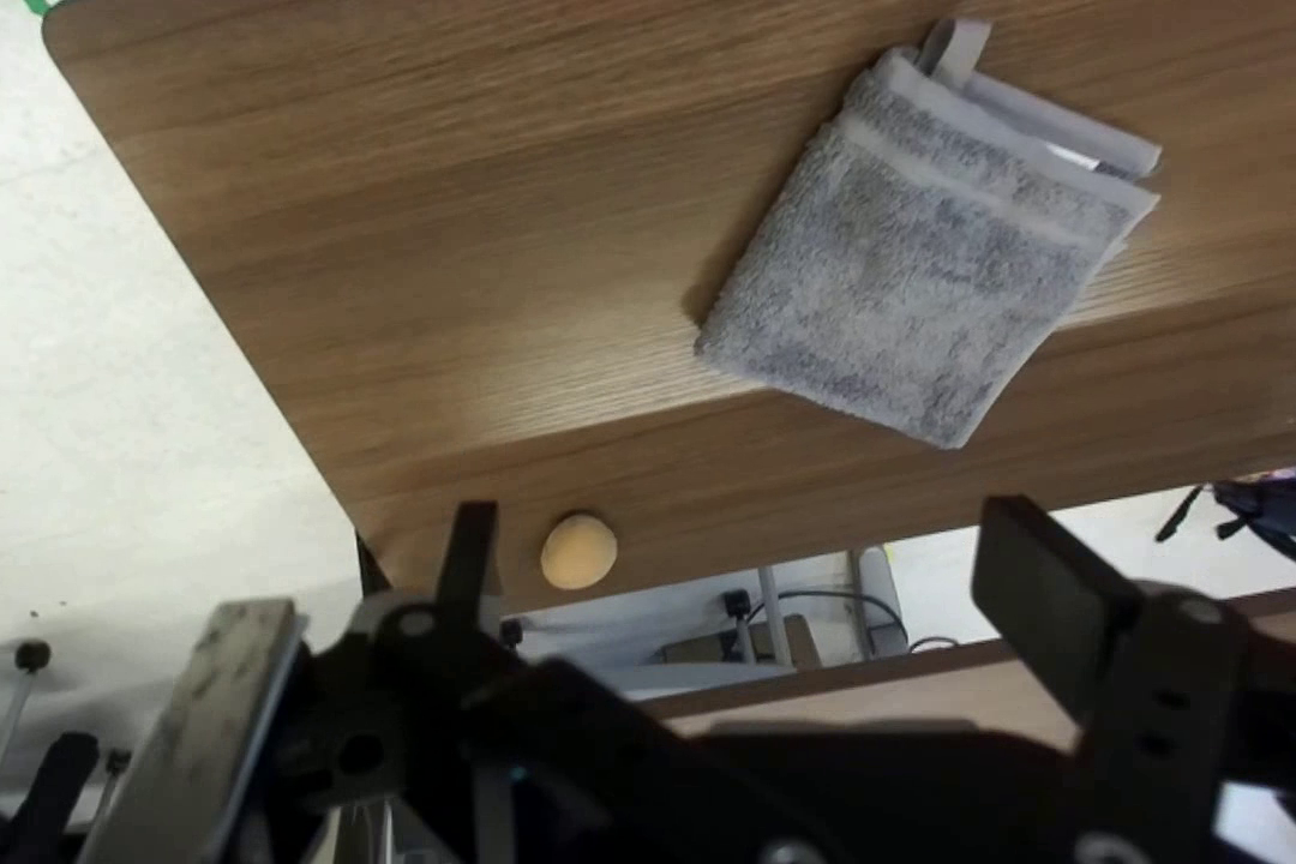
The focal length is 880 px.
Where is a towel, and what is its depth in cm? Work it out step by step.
Pixel: (960, 205)
Edge pixels: (817, 402), (1036, 98)
Apparent size = √((1036 - 817)² + (402 - 98)²) = 375 px
Physical size ≈ 17.6 cm
Distance = focal length × physical size / apparent size = 880 × 17.6 / 375 = 41.3 cm
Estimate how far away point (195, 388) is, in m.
1.364
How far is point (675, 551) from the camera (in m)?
0.593
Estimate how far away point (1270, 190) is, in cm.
42.7
